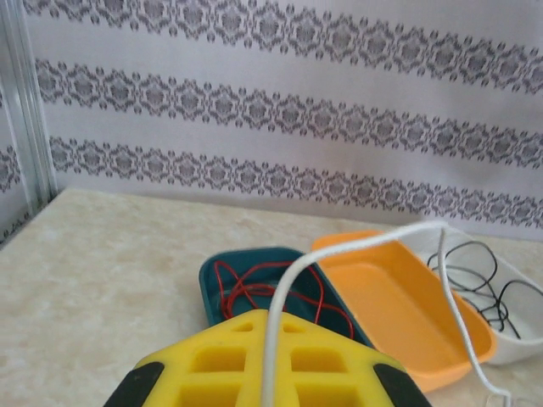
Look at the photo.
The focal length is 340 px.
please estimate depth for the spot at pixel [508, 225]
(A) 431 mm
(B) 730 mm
B
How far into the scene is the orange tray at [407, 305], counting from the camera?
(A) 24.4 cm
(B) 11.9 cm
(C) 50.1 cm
C
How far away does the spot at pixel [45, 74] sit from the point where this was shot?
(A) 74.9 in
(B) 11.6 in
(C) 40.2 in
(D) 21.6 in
D
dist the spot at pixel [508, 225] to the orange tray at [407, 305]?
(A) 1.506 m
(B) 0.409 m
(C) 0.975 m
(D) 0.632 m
B
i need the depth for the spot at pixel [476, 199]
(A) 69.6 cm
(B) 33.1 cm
A
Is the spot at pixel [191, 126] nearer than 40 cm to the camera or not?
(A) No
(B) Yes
A
